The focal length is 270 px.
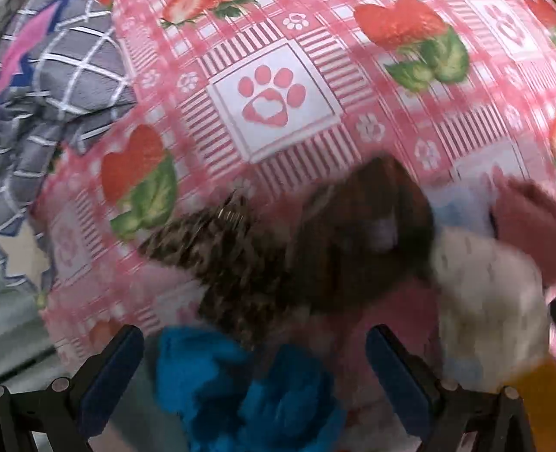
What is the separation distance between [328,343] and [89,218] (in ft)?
0.753

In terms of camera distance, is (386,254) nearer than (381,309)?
Yes

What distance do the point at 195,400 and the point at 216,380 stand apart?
0.022 meters

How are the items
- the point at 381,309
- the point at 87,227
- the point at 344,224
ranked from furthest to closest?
the point at 87,227
the point at 381,309
the point at 344,224

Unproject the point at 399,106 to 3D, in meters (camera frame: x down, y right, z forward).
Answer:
(-0.078, 0.079, 0.146)

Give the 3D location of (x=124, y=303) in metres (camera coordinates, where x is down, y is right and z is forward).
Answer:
(0.068, -0.136, 0.201)

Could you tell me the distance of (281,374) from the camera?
0.459 feet

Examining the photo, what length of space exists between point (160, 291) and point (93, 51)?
0.216 meters

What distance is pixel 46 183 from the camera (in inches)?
8.46

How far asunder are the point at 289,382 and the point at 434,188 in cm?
14.7

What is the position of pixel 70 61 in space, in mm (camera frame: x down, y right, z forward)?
(-142, -162, 134)

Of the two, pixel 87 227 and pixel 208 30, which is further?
pixel 87 227

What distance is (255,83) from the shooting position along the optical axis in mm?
162

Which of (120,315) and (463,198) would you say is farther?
(120,315)

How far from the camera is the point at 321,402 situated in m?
0.124

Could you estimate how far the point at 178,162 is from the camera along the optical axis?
177mm

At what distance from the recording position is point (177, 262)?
0.150 metres

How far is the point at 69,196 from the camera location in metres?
0.206

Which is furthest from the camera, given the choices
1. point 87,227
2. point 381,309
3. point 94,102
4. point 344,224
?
point 87,227

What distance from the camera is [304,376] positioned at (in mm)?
134

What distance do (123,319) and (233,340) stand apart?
13.0 cm

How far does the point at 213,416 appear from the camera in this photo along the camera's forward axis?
0.137 m

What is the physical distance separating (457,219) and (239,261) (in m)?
0.121
